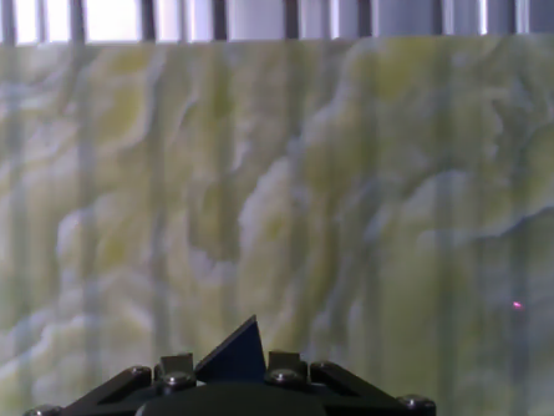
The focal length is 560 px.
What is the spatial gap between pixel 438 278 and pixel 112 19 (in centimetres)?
23.2

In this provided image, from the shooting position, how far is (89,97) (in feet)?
1.02

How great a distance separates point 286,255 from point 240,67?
10.8 cm

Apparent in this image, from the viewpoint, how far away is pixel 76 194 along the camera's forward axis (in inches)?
12.35

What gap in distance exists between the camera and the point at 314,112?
1.028 feet

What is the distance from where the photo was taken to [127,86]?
0.31 m

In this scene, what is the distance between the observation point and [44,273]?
1.034 feet

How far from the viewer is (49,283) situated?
1.035 feet

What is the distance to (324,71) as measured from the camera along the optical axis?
312 mm

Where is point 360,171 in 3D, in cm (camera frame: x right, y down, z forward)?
(4.6, -2.0, 31.6)

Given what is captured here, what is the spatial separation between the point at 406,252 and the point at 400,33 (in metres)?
0.12

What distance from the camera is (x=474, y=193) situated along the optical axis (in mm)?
317

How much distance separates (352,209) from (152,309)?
127mm

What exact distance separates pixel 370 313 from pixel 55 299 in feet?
0.59

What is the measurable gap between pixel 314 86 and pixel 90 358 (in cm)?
20.0

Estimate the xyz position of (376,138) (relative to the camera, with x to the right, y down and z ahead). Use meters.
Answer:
(0.055, -0.038, 0.315)

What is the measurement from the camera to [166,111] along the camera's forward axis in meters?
0.31

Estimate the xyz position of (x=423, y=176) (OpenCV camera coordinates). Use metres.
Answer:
(0.081, -0.017, 0.316)
